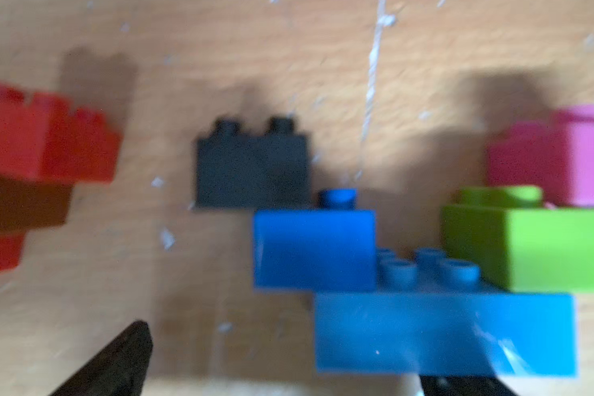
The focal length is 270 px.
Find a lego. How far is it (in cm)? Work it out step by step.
Pixel: (439, 323)
Edges: (314, 312), (574, 312)
Size in the image = 574 − 314 = 260 px
Real size ≈ 6.1 cm
Depth = focal length × real size ÷ size in the image = 270 × 6.1 ÷ 260 = 6.3 cm
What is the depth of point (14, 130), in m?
0.075
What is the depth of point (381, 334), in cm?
6.7
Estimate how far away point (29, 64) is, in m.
0.106
